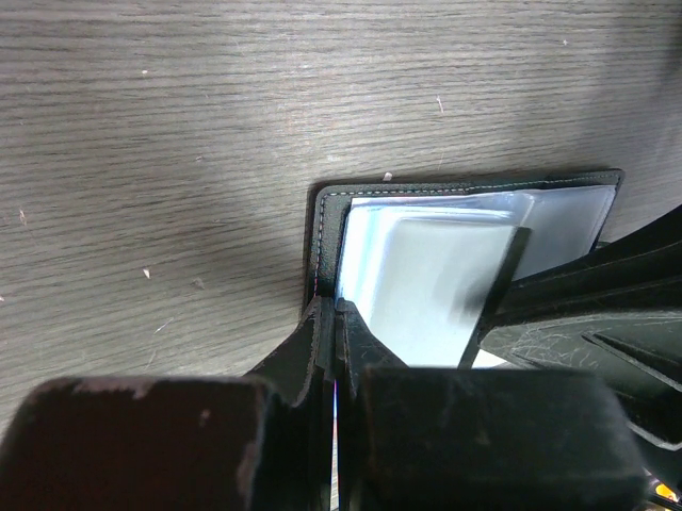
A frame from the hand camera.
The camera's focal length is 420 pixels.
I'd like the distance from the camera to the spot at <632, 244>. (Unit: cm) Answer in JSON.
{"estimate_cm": 15.5}
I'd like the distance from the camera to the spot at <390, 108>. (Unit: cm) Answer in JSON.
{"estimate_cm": 12.9}
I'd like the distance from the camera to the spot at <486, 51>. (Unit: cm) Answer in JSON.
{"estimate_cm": 13.5}
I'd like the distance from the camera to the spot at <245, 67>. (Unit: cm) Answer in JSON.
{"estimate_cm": 10.5}
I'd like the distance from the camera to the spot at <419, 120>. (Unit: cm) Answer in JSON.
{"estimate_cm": 13.6}
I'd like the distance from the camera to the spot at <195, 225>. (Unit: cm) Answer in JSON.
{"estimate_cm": 11.9}
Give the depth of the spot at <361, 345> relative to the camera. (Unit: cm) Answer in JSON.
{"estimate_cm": 9.7}
